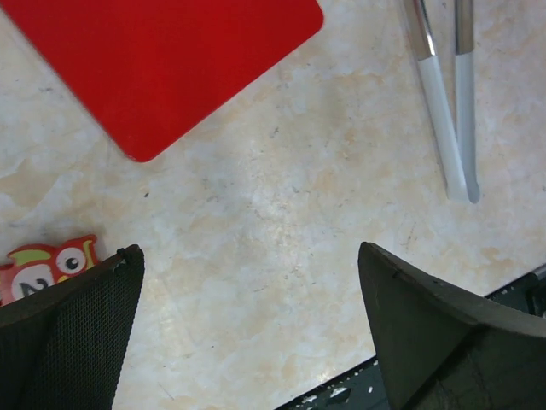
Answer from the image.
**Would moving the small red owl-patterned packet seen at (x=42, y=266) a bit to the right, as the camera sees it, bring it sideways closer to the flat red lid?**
yes

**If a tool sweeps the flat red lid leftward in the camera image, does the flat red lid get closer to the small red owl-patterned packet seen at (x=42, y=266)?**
yes

